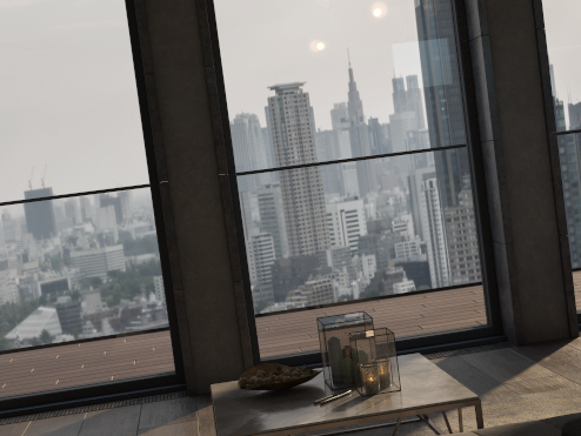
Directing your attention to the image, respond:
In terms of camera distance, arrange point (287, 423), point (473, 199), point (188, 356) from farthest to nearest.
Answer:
point (473, 199)
point (188, 356)
point (287, 423)

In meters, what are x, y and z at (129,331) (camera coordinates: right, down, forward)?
(-0.93, 0.66, 6.05)

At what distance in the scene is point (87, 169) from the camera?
599 centimetres

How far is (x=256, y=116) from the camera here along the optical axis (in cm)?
608

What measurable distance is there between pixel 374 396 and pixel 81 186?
2759 millimetres

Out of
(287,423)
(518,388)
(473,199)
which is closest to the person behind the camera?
(287,423)

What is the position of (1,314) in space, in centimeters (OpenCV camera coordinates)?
(-164, 55, 597)

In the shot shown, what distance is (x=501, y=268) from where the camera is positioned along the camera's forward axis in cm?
609

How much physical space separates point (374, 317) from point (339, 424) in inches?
104

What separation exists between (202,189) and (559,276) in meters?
2.13

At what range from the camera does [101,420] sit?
5498 millimetres

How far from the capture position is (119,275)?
6.03 m

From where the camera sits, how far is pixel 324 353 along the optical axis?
4.13m

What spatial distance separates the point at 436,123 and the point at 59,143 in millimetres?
2209

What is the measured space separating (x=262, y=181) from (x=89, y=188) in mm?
994

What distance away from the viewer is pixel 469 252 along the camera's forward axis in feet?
20.5

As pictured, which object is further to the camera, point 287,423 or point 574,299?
point 574,299

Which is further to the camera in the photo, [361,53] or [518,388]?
[361,53]

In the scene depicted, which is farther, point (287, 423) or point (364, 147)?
point (364, 147)

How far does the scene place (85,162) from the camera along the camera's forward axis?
5987mm

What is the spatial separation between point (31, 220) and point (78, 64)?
931 mm

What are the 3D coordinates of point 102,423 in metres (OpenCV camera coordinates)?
(-0.97, 1.07, 5.41)

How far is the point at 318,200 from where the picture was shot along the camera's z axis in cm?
614
